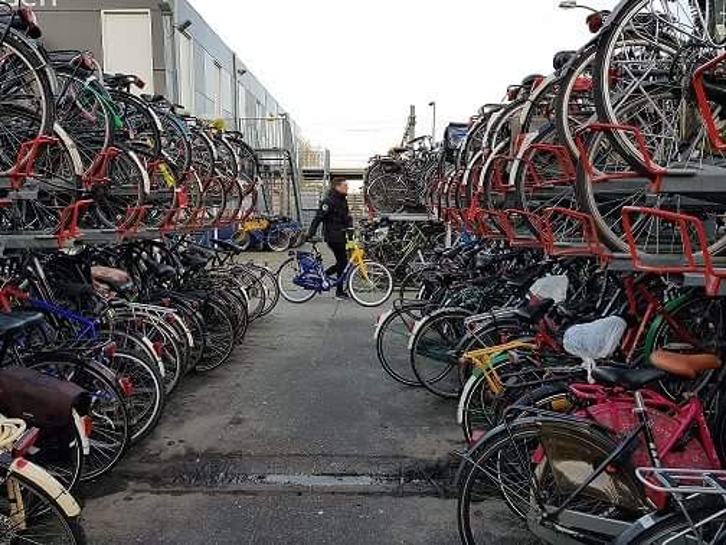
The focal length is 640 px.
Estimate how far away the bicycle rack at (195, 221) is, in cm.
719.5
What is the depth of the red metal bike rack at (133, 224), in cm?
522.7
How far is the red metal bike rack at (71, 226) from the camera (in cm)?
429.7
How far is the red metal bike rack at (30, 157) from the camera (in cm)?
369.1
